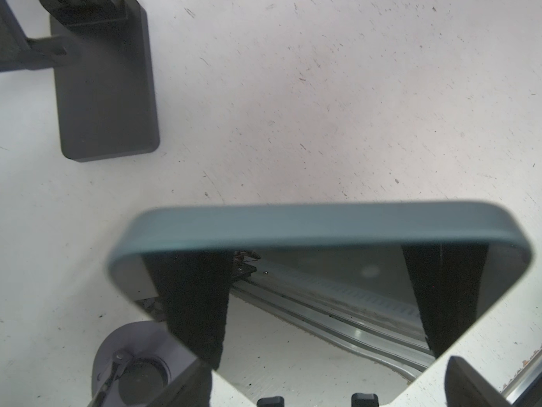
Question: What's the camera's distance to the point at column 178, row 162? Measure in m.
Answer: Its depth is about 0.234 m.

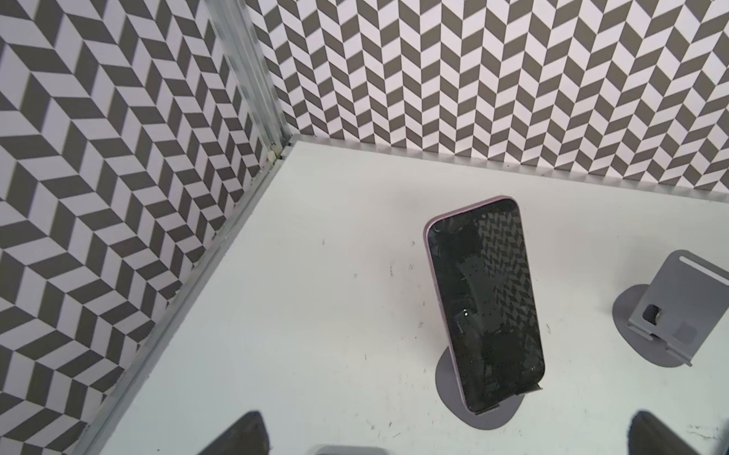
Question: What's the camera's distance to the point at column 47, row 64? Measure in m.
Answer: Its depth is about 0.335 m.

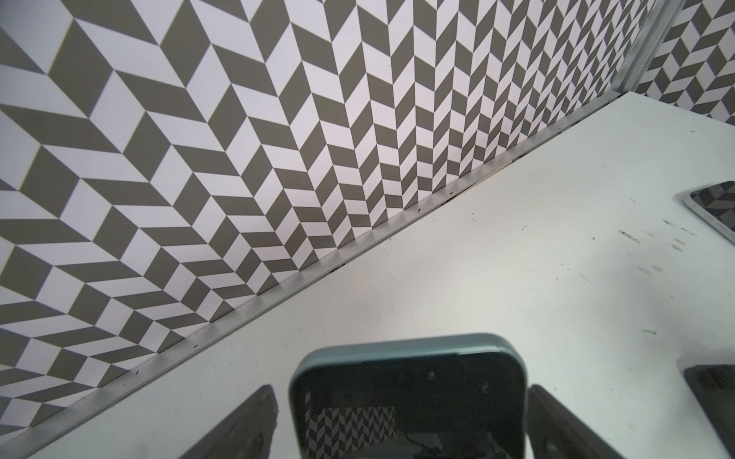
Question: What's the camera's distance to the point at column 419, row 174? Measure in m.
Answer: Its depth is about 0.326 m.

